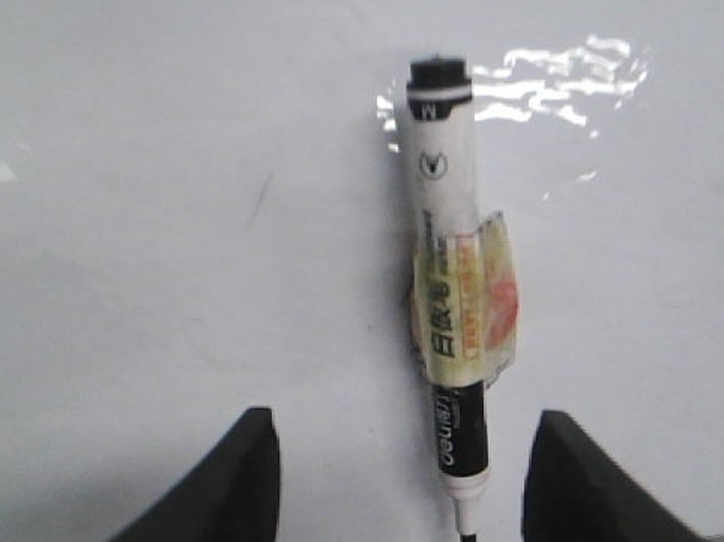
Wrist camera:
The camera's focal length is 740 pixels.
Work out how the tool tip must move in its own frame to touch the marker at (448, 281).
right 1.2 cm, up 0.2 cm, forward 6.8 cm
What's the left-right and up-down distance between where the gripper is pointing and the board at (147, 222)?
(1) left 6.6 cm, up 1.0 cm
(2) right 6.6 cm, up 1.0 cm
(1) left 6.6 cm, up 1.0 cm
gripper pushed 4.2 cm where it points... still short of the board at (147, 222)?
(1) No
(2) Yes
(2) Yes
